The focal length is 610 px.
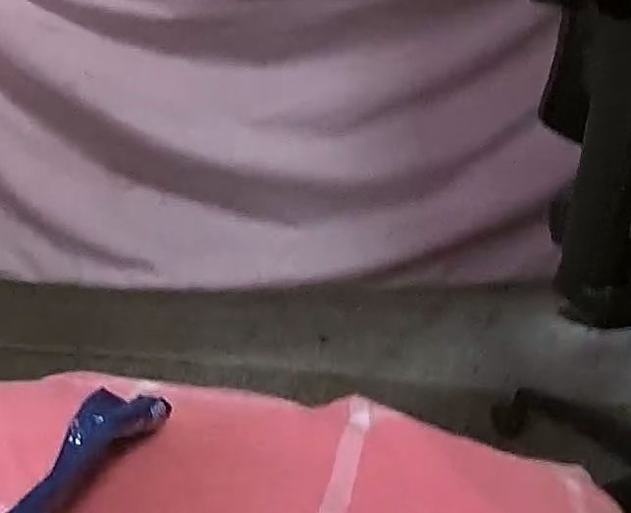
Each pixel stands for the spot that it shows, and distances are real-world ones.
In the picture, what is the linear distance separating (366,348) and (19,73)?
79.1 centimetres

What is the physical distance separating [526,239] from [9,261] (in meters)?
0.887

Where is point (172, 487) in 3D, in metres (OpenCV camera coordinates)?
(-0.054, 0.086, 0.209)

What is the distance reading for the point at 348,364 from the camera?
44.27 inches

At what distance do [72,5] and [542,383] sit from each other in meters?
1.034

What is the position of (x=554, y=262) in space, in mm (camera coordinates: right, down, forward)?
(377, -5, 906)

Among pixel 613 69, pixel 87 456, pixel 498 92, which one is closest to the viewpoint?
pixel 87 456

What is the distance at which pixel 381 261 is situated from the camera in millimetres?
938

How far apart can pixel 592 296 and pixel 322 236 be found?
53.1 cm

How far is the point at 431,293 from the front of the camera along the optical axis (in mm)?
1046

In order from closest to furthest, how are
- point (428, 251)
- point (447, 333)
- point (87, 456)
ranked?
point (87, 456) → point (428, 251) → point (447, 333)

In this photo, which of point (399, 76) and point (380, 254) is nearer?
point (399, 76)

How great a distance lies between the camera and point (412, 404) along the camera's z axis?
3.445 feet

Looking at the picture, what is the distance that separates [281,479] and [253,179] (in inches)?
29.20

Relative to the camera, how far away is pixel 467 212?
2.933 feet

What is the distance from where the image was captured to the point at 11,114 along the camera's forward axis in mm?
933

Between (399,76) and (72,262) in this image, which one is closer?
(399,76)

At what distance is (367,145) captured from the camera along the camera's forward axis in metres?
0.891

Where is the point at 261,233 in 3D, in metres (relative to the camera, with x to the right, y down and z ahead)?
(-0.084, -0.036, 0.956)

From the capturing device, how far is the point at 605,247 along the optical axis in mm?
439

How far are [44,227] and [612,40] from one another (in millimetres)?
912

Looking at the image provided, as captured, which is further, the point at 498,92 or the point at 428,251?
the point at 428,251

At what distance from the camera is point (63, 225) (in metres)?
0.978
